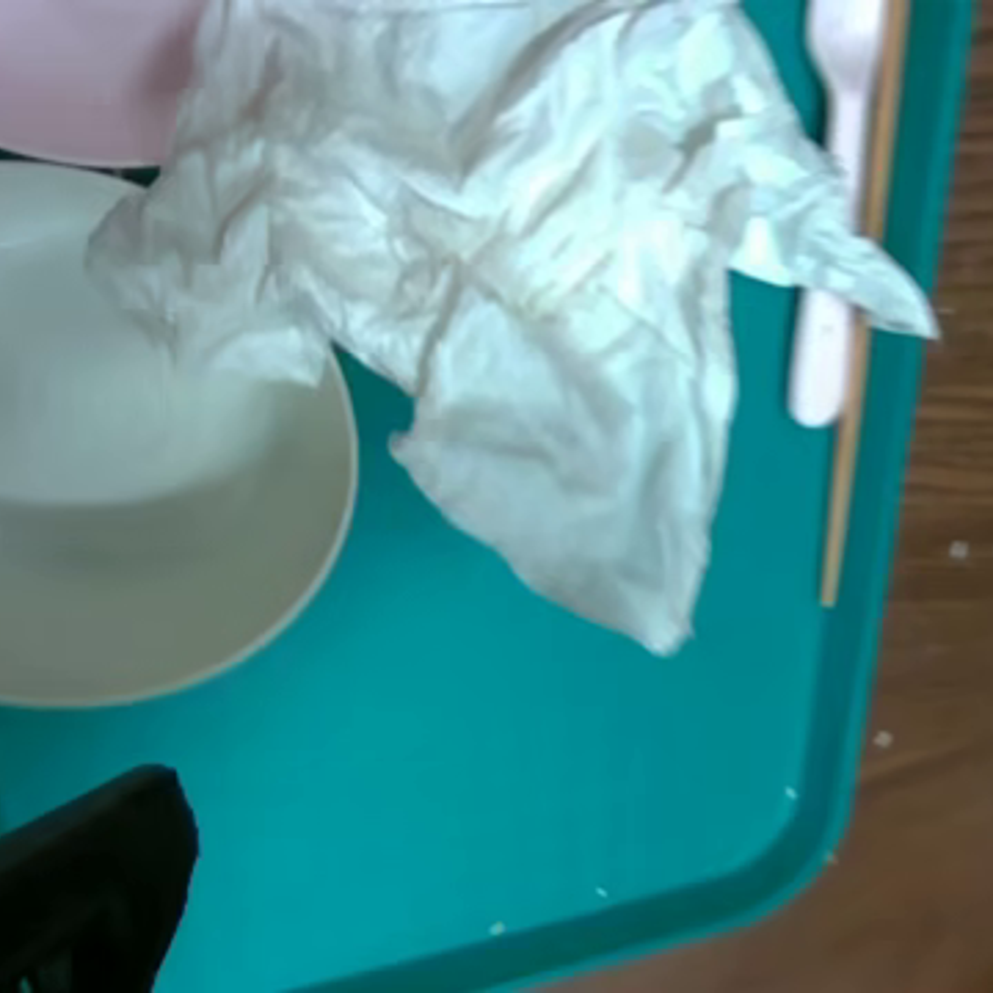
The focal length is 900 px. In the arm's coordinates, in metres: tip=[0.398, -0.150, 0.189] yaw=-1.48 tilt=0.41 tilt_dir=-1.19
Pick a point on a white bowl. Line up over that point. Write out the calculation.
White bowl: pixel (45, 514)
Where the gripper would land: (372, 416)
Gap right in the image ~ -0.084 m
Gap up in the image ~ -0.018 m
Image right, in the arm's axes = (cos(yaw), sin(yaw)) = (cos(-1.48), sin(-1.48)) = (0.091, -0.996)
Image up, in the arm's axes = (-sin(yaw), cos(yaw)) = (0.996, 0.091)
Move = gap right * image right + gap up * image up = -0.084 * (0.091, -0.996) + (-0.018) * (0.996, 0.091) = (-0.026, 0.082) m
Goal = tip + move = (0.398, -0.150) + (-0.026, 0.082) = (0.372, -0.068) m
Length of the move = sqrt((-0.026)**2 + 0.082**2) = 0.086 m
Lined up already (within 0.02 m)? 0.086 >= 0.02, so no
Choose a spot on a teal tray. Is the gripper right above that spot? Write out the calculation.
Teal tray: pixel (462, 770)
Where the gripper would land: (372, 416)
Gap right in the image ~ 0.021 m
Gap up in the image ~ -0.127 m
Image right, in the arm's axes = (cos(yaw), sin(yaw)) = (cos(-1.48), sin(-1.48)) = (0.091, -0.996)
Image up, in the arm's axes = (-sin(yaw), cos(yaw)) = (0.996, 0.091)
Move = gap right * image right + gap up * image up = 0.021 * (0.091, -0.996) + (-0.127) * (0.996, 0.091) = (-0.125, -0.032) m
Goal = tip + move = (0.398, -0.150) + (-0.125, -0.032) = (0.273, -0.182) m
Length of the move = sqrt((-0.125)**2 + (-0.032)**2) = 0.129 m
Lined up (within 0.02 m)? 0.129 >= 0.02, so no
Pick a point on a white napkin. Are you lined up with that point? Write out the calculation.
White napkin: pixel (473, 183)
Where the gripper would land: (372, 416)
Gap right in the image ~ 0.012 m
Gap up in the image ~ 0.063 m
Image right, in the arm's axes = (cos(yaw), sin(yaw)) = (cos(-1.48), sin(-1.48)) = (0.091, -0.996)
Image up, in the arm's axes = (-sin(yaw), cos(yaw)) = (0.996, 0.091)
Move = gap right * image right + gap up * image up = 0.012 * (0.091, -0.996) + 0.063 * (0.996, 0.091) = (0.064, -0.006) m
Goal = tip + move = (0.398, -0.150) + (0.064, -0.006) = (0.462, -0.156) m
Length of the move = sqrt(0.064**2 + (-0.006)**2) = 0.064 m
Lined up (within 0.02 m)? 0.064 >= 0.02, so no
